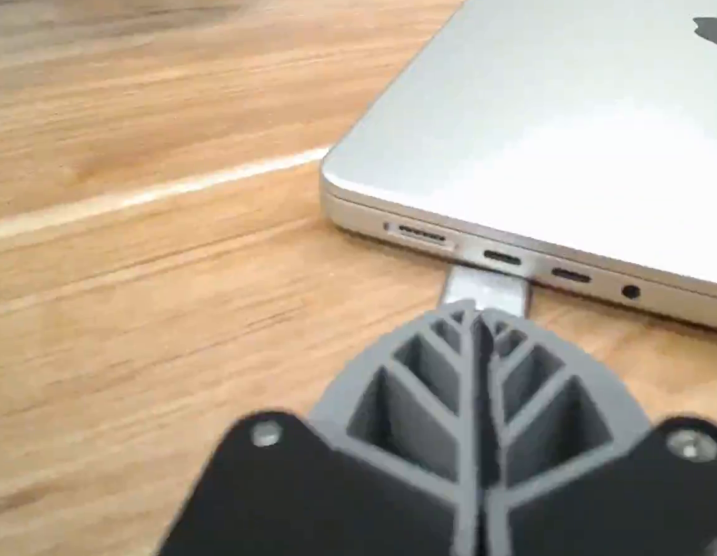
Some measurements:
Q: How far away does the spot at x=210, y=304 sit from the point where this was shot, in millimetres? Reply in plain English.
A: The spot at x=210, y=304 is at a depth of 134 millimetres.
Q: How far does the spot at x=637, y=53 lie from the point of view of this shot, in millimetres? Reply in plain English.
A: The camera sees the spot at x=637, y=53 at a depth of 190 millimetres.
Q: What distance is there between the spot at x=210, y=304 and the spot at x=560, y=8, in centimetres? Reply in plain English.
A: The 3D distance between the spot at x=210, y=304 and the spot at x=560, y=8 comes to 17.9 centimetres.
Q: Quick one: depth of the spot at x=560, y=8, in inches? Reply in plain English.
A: From the lens, the spot at x=560, y=8 is about 8.7 inches away.
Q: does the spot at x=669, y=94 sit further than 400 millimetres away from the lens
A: no
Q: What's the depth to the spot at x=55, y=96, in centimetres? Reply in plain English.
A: In this image, the depth of the spot at x=55, y=96 is roughly 19.5 centimetres.
